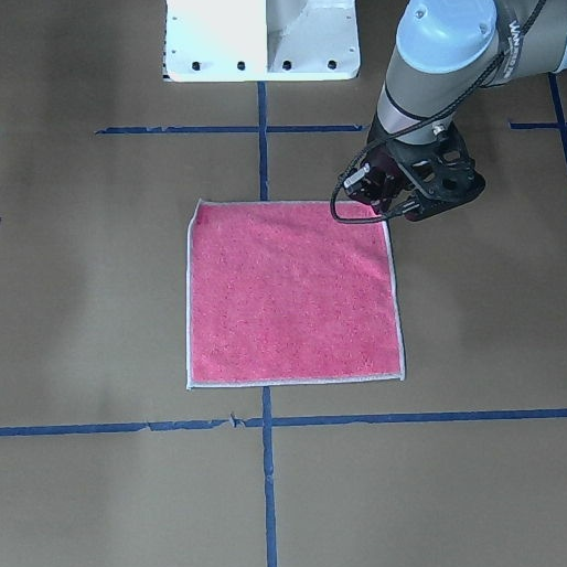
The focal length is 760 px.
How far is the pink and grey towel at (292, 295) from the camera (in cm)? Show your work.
Opposite edges: (186, 295), (398, 295)
True size ≈ 24.9 cm
Size in pixels = 398 - 186 = 212 px
Depth = focal length * true size / size in pixels = 760 * 24.9 / 212 = 89.3 cm
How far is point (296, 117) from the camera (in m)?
1.009
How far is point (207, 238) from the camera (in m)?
0.923
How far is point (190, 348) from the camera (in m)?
0.867
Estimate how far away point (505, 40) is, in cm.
67.0
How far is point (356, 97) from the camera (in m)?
1.021
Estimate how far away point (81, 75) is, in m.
1.019
